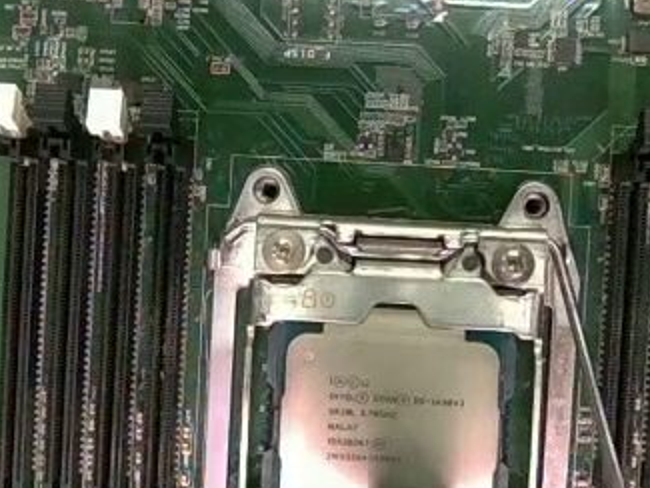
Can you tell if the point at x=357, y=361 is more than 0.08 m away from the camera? Yes
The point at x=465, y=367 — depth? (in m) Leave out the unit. 0.157
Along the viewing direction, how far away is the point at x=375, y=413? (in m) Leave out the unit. 0.158
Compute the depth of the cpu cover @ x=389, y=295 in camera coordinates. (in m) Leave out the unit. 0.159
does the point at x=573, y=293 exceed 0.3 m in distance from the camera No
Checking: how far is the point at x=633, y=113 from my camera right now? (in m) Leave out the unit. 0.162
